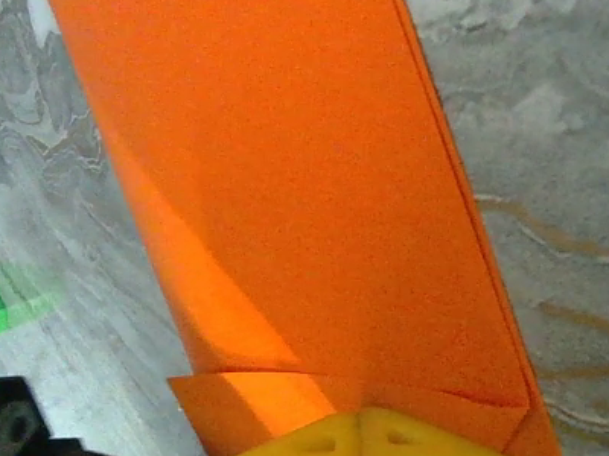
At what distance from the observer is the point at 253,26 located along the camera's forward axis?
0.276 feet

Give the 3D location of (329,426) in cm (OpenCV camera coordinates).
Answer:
(0.4, 2.8, 8.5)

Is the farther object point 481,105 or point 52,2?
point 52,2

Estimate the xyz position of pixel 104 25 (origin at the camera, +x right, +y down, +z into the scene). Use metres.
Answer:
(-0.040, -0.041, 0.122)

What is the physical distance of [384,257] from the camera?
0.079 meters

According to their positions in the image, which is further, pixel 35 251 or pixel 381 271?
pixel 35 251

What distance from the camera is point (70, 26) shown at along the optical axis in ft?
0.449

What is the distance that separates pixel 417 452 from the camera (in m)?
0.075

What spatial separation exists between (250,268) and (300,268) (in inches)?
0.61

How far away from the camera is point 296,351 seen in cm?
10.6

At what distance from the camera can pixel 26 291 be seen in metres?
0.296

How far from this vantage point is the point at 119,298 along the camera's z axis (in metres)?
0.180

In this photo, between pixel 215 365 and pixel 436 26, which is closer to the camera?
pixel 436 26

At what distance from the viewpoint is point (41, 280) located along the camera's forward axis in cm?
25.9

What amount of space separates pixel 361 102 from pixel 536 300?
0.031 meters

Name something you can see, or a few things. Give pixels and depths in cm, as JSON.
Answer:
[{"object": "sheet", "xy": [279, 123], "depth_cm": 8.7}]

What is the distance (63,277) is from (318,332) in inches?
6.23
